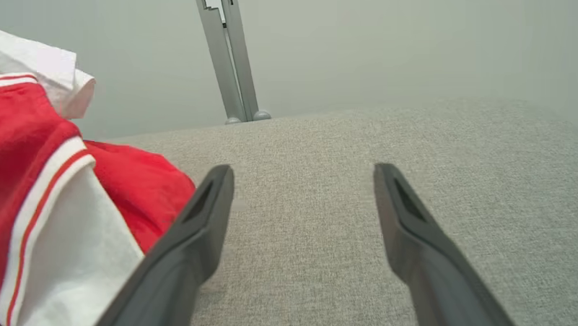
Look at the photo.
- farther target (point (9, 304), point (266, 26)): Point (266, 26).
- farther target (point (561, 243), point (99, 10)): Point (99, 10).
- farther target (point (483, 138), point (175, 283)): Point (483, 138).
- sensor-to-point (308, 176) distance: 13in.
